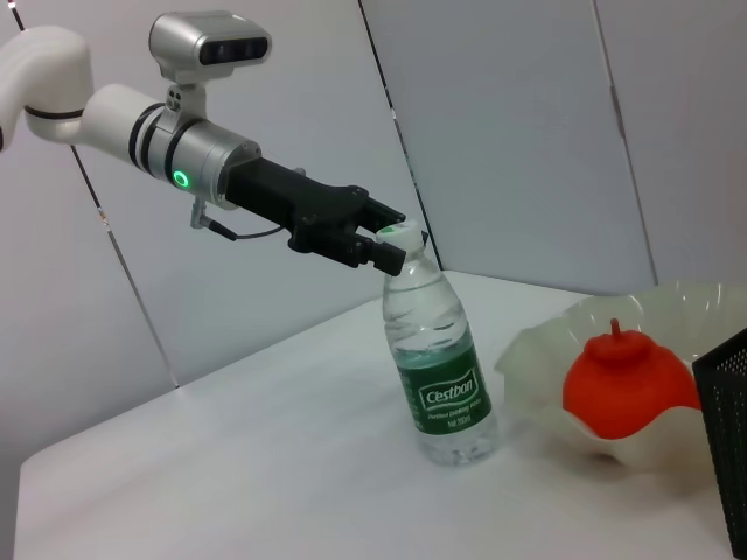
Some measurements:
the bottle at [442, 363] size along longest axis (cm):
18.2
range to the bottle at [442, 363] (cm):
49.1
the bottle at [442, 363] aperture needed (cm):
6.1
